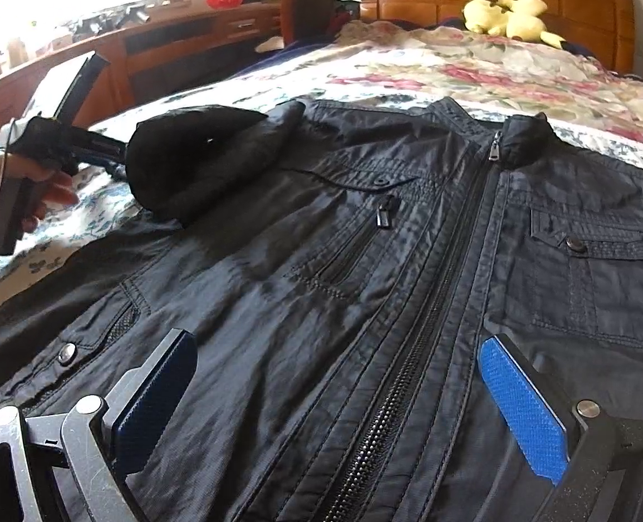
Please estimate how far the surface at (x=555, y=73) lies from the dark navy zip jacket seen at (x=404, y=289). A rough figure will do.
Answer: It's about 1.20 m.
What is the Euclidean distance between the yellow plush toy seen at (x=510, y=16) and the surface at (x=379, y=467)? A rough figure will do.
Answer: I get 1.66 m.
At which pixel can you see any zipper, and how far away, in m?
Answer: (x=404, y=367), 0.14 m
how far is the surface at (x=533, y=428) from the surface at (x=589, y=187) in real life
A rough figure will do.
Answer: It comes to 0.30 m.
Point to a floral quilt, then give the depth in m.
Answer: (x=460, y=83), 0.63 m
What's the depth of the surface at (x=369, y=446) in this frame? A rough figure will do.
Answer: It's about 0.11 m away.
